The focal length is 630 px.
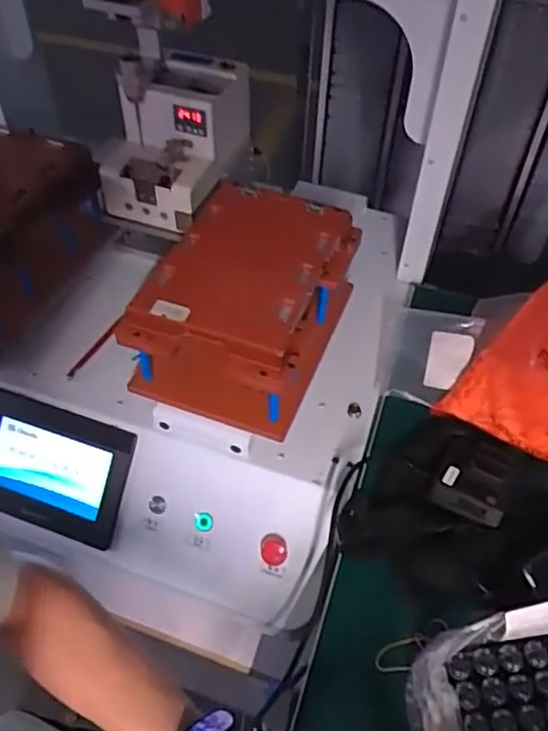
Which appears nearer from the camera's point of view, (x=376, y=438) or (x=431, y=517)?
(x=431, y=517)

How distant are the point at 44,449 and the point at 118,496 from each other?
10.5 cm

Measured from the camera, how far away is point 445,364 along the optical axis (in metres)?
0.756

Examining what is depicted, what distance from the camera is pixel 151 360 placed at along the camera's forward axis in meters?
0.666

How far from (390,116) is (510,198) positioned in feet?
1.139

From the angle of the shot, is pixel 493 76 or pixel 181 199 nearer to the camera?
pixel 181 199

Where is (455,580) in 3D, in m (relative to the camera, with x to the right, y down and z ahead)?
(0.170, 0.201, 0.582)

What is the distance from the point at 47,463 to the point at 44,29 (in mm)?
571

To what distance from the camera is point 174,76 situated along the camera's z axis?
2.736ft

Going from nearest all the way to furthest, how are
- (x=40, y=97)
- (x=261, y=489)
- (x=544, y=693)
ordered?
(x=544, y=693) < (x=261, y=489) < (x=40, y=97)

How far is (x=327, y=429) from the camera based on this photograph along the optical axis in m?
0.752

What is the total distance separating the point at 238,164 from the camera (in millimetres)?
880

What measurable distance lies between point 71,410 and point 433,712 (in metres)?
0.495

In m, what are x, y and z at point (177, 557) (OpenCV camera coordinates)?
(-0.111, 0.221, 0.722)

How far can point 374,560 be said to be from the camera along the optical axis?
0.608 m

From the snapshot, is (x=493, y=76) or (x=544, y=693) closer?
(x=544, y=693)

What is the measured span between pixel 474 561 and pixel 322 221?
0.404m

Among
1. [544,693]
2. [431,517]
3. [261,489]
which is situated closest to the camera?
[544,693]

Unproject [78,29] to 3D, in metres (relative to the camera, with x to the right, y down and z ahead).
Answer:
(-0.244, -0.419, 0.796)

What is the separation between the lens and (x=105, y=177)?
788 millimetres

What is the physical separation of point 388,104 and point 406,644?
3.788 feet

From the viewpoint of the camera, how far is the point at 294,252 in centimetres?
69.2

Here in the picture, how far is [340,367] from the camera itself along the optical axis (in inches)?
31.67
